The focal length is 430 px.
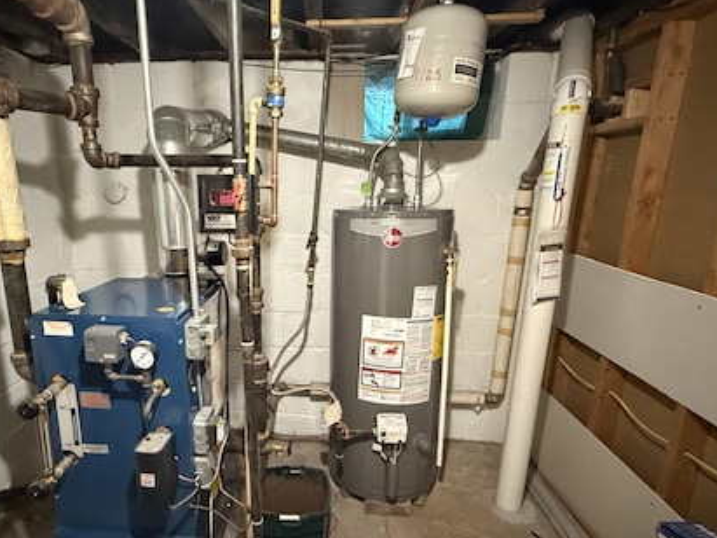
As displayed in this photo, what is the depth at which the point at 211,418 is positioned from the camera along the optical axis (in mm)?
1227

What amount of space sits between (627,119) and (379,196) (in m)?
0.93

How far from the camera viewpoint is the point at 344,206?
7.07 feet

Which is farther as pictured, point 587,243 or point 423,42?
point 587,243

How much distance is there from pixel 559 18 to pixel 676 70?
19.6 inches

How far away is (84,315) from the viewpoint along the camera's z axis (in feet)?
3.53

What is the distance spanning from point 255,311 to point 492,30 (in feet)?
5.31

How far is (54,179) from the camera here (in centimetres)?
184

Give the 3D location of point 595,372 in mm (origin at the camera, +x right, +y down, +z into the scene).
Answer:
(955, 448, 1961)

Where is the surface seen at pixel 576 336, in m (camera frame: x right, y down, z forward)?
(0.91, 0.31, 2.04)

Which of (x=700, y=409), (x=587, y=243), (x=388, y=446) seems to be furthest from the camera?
(x=587, y=243)

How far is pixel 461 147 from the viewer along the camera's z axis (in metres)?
2.17

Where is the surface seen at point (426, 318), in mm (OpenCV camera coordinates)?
(247, 208, 1770)

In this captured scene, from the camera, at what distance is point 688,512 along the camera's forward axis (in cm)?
146

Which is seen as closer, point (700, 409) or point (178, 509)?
point (178, 509)

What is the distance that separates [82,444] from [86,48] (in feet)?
3.90

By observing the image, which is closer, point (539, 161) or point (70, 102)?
point (70, 102)

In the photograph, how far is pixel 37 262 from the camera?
1693 millimetres

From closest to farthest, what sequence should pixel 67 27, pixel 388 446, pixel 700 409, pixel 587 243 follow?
pixel 67 27 < pixel 700 409 < pixel 388 446 < pixel 587 243

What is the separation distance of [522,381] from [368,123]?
131 centimetres

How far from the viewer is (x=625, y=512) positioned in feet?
5.42

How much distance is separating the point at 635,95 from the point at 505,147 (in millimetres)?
499

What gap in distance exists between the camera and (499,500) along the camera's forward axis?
195 centimetres
